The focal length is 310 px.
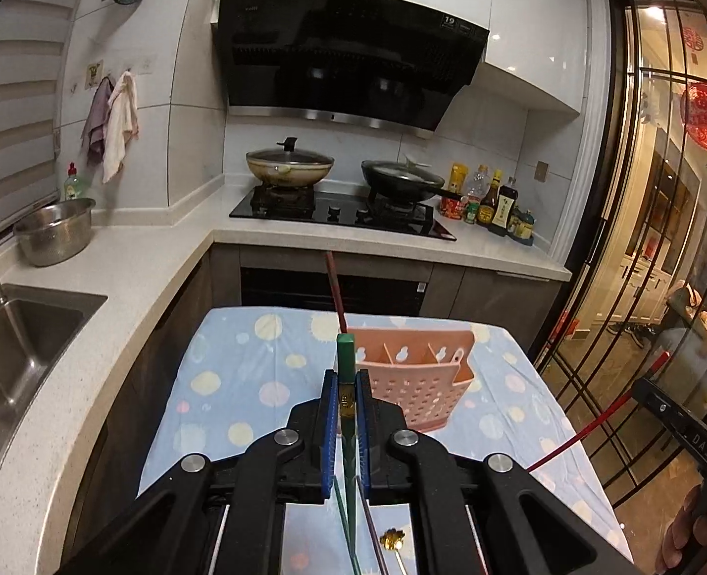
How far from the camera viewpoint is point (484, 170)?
1286 millimetres

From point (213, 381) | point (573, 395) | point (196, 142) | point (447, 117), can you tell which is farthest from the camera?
point (447, 117)

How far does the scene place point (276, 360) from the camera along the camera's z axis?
47.9cm

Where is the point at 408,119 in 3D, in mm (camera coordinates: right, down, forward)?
(236, -714, 1141)

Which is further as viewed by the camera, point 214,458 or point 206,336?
point 206,336

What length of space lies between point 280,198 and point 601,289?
8.235 ft

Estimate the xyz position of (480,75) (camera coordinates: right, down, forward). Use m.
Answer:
(0.523, -0.870, 0.947)

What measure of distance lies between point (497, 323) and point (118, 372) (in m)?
1.197

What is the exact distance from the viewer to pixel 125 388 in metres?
0.360

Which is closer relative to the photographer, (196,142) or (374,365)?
(374,365)

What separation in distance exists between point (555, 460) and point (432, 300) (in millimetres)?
698

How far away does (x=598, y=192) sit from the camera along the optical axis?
88.5 cm

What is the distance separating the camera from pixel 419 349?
391 mm

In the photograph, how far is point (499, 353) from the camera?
0.599 meters

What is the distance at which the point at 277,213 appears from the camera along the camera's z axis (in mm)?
941

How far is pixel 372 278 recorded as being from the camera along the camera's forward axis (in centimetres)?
94.0

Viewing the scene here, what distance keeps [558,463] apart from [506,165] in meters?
1.448

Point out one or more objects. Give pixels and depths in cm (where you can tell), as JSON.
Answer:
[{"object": "counter", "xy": [135, 307], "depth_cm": 43.0}, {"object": "green chopstick", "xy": [345, 353]}, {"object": "pink utensil caddy", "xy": [412, 373], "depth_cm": 32.1}]
